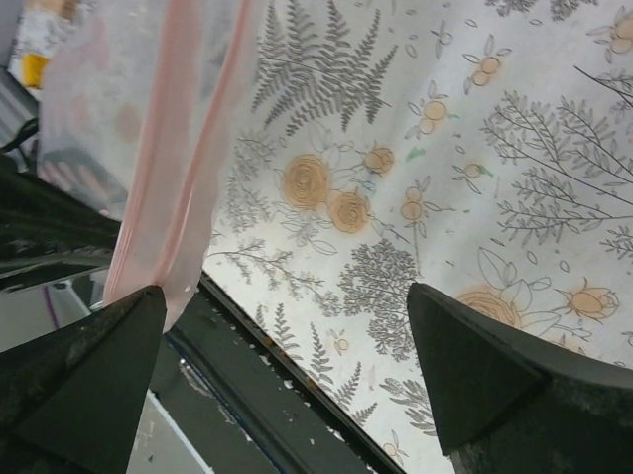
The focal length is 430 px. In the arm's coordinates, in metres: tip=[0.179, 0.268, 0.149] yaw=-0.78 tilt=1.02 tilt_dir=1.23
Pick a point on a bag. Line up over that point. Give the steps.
Bag: pixel (186, 82)
Where the gripper would land: (419, 269)
Gap right in the picture ~ -0.004 m
Gap up in the picture ~ 0.062 m
Picture right, in the arm's axes = (cos(yaw), sin(yaw)) = (cos(-0.78), sin(-0.78)) = (0.711, -0.703)
Picture up, in the arm's axes = (-sin(yaw), cos(yaw)) = (0.703, 0.711)
Move = gap right * picture right + gap up * picture up = -0.004 * (0.711, -0.703) + 0.062 * (0.703, 0.711) = (0.041, 0.047) m
Goal = tip + move = (0.179, 0.268) + (0.041, 0.047) = (0.220, 0.315) m
Distance to move = sqrt(0.041**2 + 0.047**2) = 0.062 m
Lined up before the move (within 0.02 m)? 0.062 >= 0.02, so no
